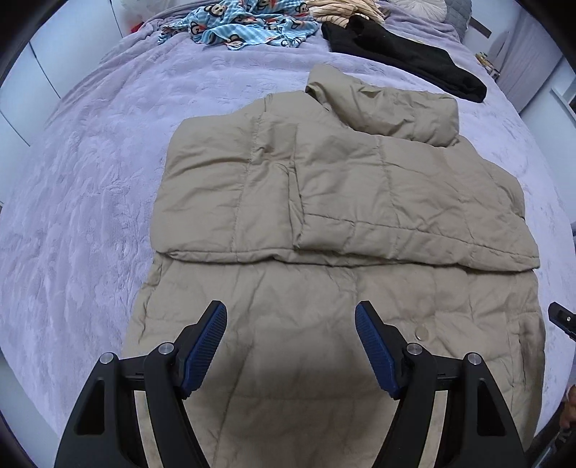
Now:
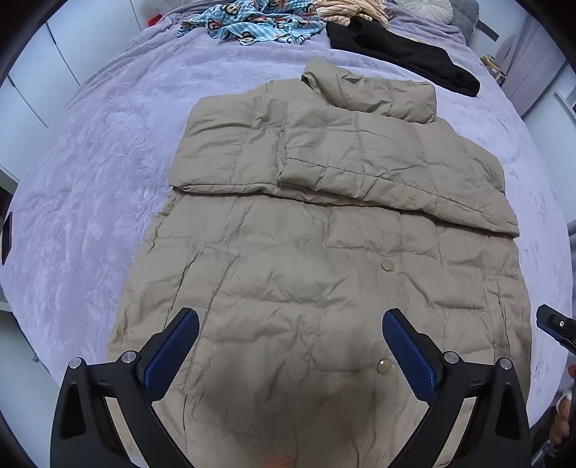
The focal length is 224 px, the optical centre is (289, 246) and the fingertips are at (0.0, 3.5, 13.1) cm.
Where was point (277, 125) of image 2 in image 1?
[283, 158]
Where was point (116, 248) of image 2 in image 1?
[102, 320]
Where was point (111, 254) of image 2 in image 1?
[97, 327]
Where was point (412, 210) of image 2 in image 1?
[447, 264]
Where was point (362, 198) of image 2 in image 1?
[395, 257]
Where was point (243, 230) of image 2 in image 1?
[254, 311]
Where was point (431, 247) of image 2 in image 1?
[463, 301]
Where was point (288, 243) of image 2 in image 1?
[314, 327]
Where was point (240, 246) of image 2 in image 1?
[253, 332]
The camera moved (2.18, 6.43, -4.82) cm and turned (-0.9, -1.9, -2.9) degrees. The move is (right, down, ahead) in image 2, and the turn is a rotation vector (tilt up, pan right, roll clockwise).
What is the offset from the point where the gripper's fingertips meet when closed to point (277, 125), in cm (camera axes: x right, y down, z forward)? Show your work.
Match in image 1: (283, 158)
Lens distortion: too large to triangulate
Estimated depth ≈ 25.0 cm
Right of the camera ≈ -1.6 cm
Down from the camera ≈ -15.0 cm
From the fingertips = (right, down, depth) − fingertips = (-1.6, -15.0, 25.0) − (0.0, 3.5, 13.1) = (-1.6, -18.5, 11.9) cm
Would the fingertips close on that exact spot? no
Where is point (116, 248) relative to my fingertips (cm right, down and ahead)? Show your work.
Match in image 1: (102, 320)
Lens distortion: too large to triangulate
Estimated depth ≈ 22.3 cm
Right of the camera ≈ -22.1 cm
Down from the camera ≈ 0.2 cm
From the fingertips = (right, down, depth) − fingertips = (-22.1, 0.2, 22.3) − (0.0, 3.5, 13.1) = (-22.1, -3.3, 9.2) cm
Would the fingertips close on that exact spot? no
